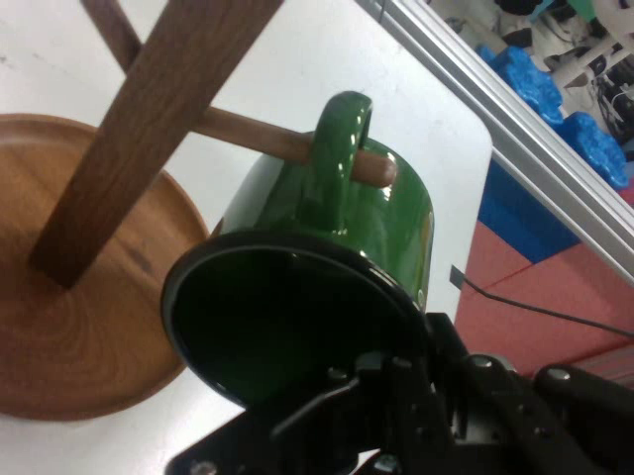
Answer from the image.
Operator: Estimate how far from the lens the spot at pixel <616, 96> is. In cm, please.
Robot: about 259.0 cm
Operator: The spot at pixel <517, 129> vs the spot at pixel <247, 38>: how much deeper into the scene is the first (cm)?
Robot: about 64.9 cm
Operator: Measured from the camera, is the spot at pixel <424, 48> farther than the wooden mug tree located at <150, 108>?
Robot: yes
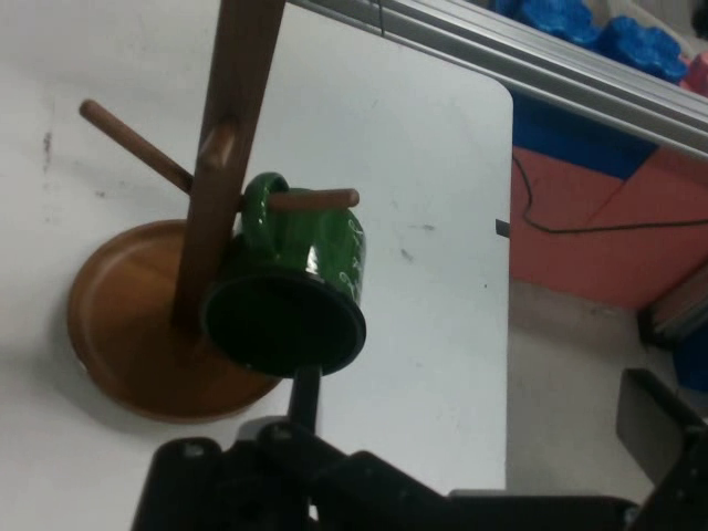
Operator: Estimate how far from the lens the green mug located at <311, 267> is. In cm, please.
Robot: about 35.1 cm
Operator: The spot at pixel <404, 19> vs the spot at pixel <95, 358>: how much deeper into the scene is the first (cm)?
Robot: about 46.2 cm
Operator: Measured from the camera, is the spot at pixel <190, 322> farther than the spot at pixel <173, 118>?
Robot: no
